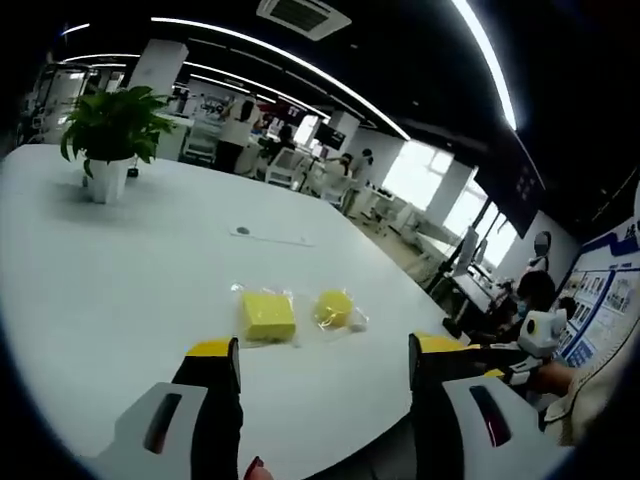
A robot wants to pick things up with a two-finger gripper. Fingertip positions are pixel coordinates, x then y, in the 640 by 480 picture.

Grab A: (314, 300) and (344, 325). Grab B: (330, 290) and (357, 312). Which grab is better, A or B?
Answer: A

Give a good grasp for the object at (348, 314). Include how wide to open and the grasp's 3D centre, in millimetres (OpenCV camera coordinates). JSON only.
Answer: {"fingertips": [[314, 299], [344, 325]], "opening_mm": 90, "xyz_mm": [11, 160, 452]}

